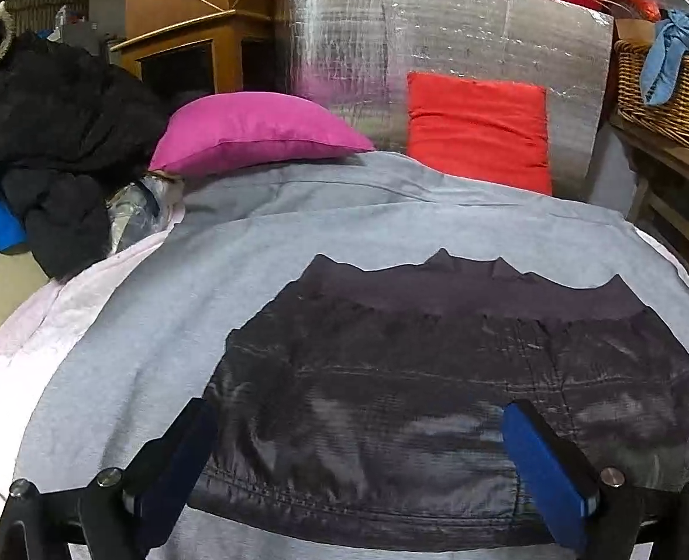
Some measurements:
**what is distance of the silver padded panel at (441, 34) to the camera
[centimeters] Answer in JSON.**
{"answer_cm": 80.9}

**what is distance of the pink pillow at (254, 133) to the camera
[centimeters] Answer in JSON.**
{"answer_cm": 55.3}

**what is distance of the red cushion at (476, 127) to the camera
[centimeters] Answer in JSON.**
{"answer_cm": 81.6}

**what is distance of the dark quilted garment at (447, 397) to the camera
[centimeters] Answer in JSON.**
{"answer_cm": 27.2}

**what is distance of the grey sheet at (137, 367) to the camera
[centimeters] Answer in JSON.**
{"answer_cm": 33.1}

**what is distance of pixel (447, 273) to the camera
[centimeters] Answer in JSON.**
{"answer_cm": 43.1}

